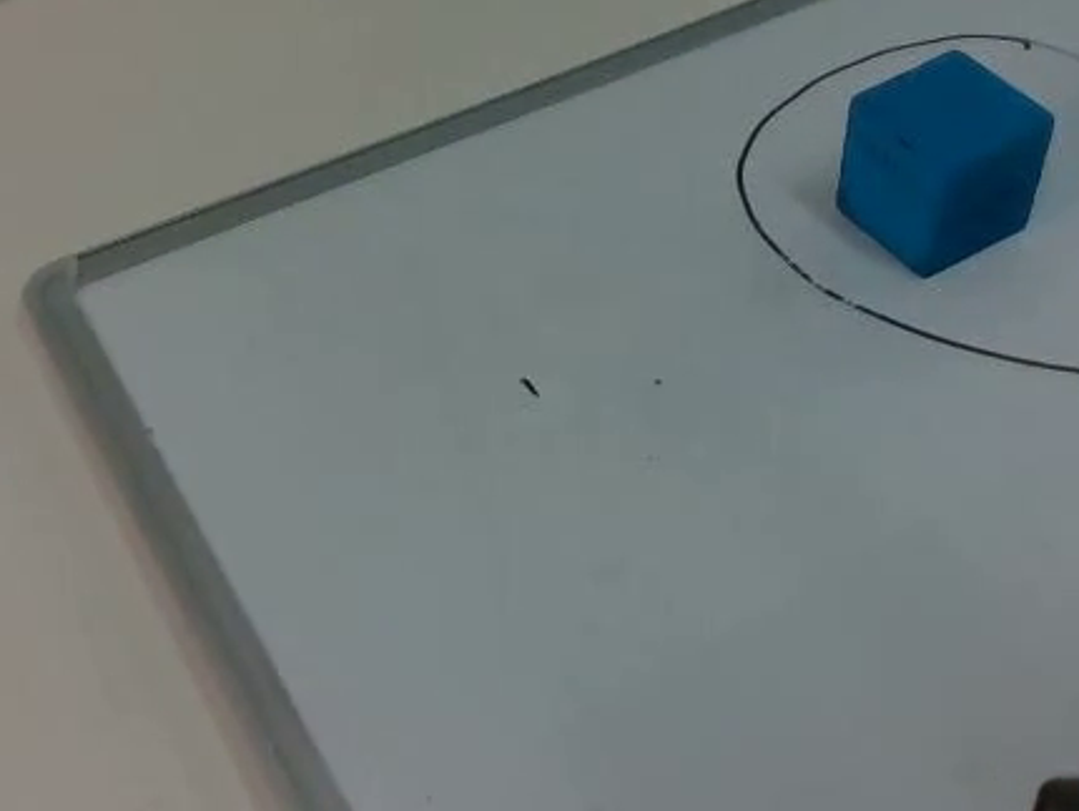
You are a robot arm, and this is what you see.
Input: Viewed in portrait after a clockwise quarter-turn, does the blue cube near <947, 146> lie toward the top or bottom?
Output: bottom
Input: If you swept your gaze across the photo from one side edge to the other, which edge, left or right, should you start from to reach the blue cube near <947, 146> as early as possible?
Output: right
